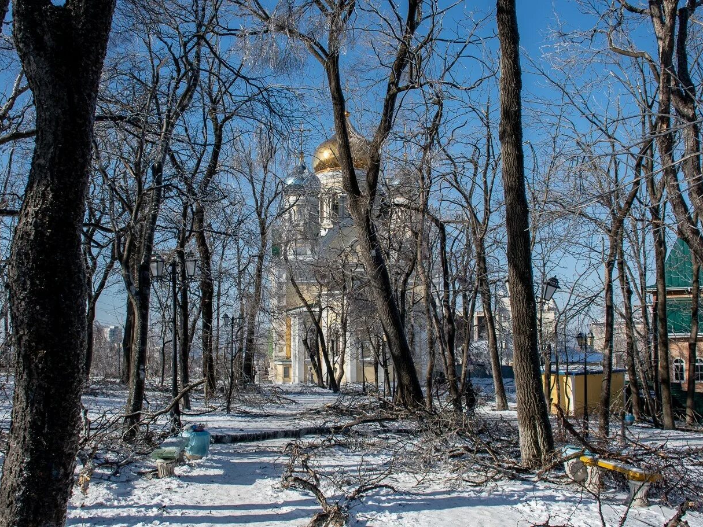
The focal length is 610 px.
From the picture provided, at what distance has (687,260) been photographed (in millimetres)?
19911

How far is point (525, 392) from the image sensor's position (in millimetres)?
7256

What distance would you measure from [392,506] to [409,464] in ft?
4.95

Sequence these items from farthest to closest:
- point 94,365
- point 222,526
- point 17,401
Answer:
point 94,365 → point 222,526 → point 17,401

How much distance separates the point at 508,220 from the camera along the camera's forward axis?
7.46 m

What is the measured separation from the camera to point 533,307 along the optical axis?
7.41 m

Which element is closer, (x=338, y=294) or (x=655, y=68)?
(x=655, y=68)

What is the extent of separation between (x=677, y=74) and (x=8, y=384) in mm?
14775

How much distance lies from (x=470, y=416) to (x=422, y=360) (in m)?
23.3

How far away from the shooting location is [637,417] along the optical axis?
1498cm

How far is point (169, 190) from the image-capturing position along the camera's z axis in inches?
372

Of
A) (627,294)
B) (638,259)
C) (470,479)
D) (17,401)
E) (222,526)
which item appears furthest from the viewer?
(638,259)

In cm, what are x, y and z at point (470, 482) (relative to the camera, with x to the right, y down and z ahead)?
(129, 238, 663)

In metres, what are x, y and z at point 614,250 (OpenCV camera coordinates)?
(3.99, -0.20, 9.35)

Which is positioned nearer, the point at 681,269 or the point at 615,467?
the point at 615,467

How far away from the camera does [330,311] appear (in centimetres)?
3065

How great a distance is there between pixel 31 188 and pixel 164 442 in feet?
18.0

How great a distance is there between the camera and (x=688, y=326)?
2641 cm

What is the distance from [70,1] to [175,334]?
10690 mm

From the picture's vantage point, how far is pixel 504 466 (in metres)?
7.06

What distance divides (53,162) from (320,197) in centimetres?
1803

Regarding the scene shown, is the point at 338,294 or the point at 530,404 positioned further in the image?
the point at 338,294

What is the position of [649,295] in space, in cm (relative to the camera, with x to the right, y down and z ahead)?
(1076, 115, 2235)
